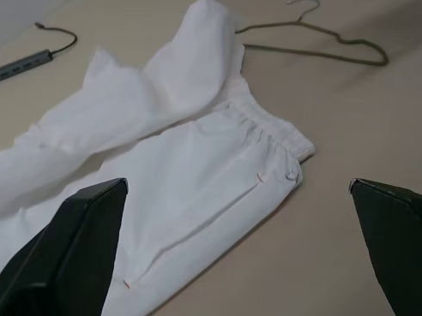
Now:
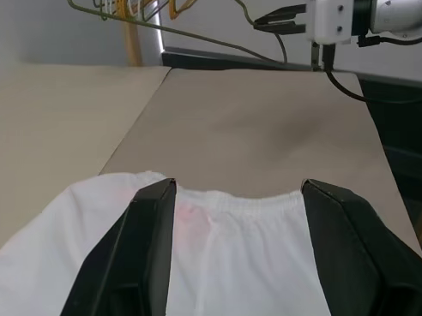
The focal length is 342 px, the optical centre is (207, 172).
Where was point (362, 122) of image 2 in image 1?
out of view
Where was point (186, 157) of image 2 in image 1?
[251, 30]
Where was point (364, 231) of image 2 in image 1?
on the gripper
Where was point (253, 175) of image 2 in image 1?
[308, 43]
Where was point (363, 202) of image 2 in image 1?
on the gripper
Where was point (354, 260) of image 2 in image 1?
on the gripper
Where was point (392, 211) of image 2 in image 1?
out of view
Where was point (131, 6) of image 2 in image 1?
out of view
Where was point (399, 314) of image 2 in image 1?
on the gripper
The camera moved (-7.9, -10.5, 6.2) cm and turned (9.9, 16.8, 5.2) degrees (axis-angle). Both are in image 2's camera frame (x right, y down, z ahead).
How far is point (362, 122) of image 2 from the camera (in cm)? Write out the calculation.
Match in image 1: out of view, so can't triangulate
Depth by eye ≈ 54.3 cm
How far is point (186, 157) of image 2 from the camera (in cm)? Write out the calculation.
Match in image 1: (251, 30)
Lens distortion: small
With the camera's turn undone = (251, 30) rotated by (-9.9, -16.8, -5.2) degrees = (140, 96)
Parallax in y = 96 − 157 = -61 px
Pixels from centre = 96 − 172 = -76 px
Depth = (focal length × move down − pixels from centre × move ahead) ÷ parallax = (342 × (-10.5) − (-76) × 6.2) ÷ (-61) = (-3591 − (-471.2)) ÷ (-61) = -3119.8 ÷ (-61) = 51.1 cm
